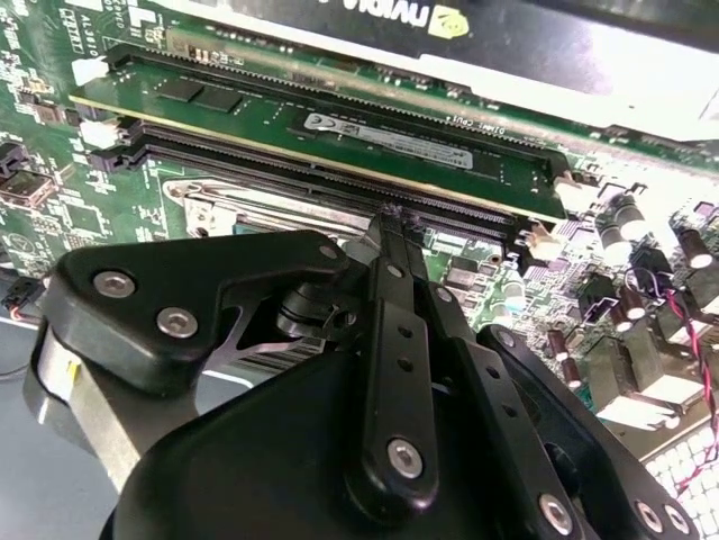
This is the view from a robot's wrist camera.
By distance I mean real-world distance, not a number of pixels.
Straight-line distance, the point at [178, 233] to the point at [146, 349]: 13 centimetres.
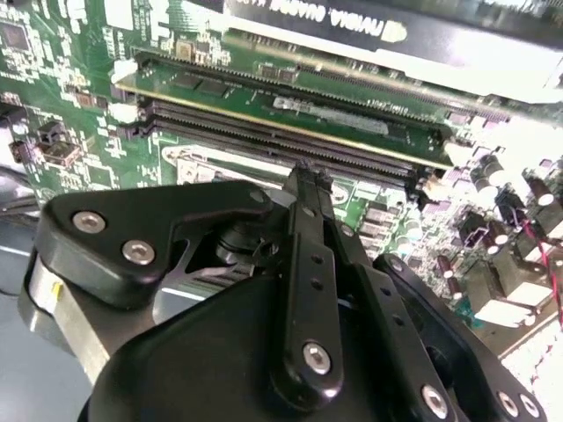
Straight-line distance, the point at [435, 20] to the point at [278, 325]: 7 centimetres.
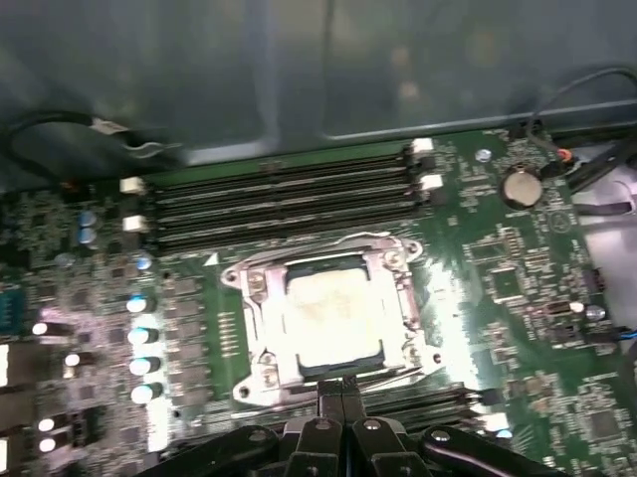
Straight-line distance, the point at [557, 58] to the point at [507, 285]: 11 centimetres.
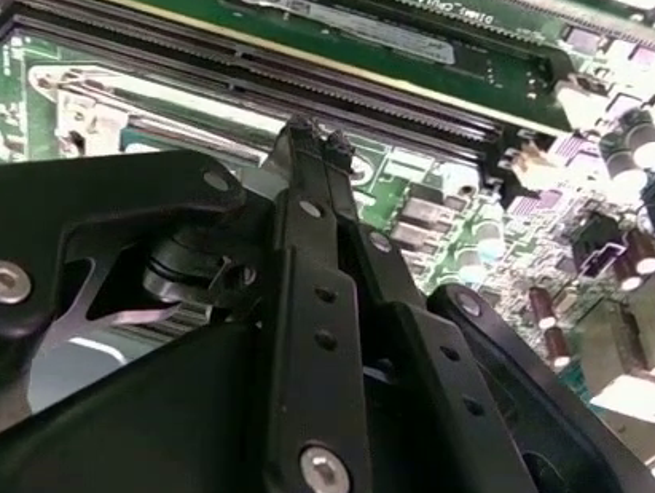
Straight-line distance, the point at [29, 473] to the point at [464, 433]: 5 centimetres.
